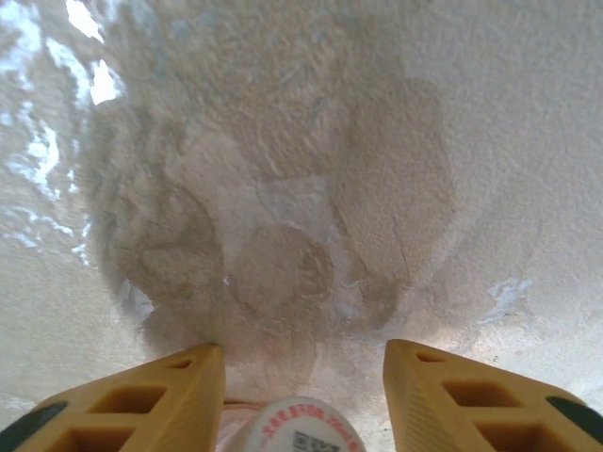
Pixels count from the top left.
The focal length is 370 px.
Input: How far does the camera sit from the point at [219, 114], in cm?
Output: Around 5.0cm.
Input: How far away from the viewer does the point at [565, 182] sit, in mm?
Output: 63mm, roughly.
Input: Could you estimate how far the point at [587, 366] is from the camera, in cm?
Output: 11.7cm, roughly.
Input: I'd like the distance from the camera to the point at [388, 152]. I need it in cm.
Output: Roughly 5.6cm from the viewpoint.
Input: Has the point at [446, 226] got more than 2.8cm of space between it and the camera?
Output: Yes.
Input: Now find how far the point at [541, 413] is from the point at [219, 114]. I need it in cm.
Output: About 6.7cm.
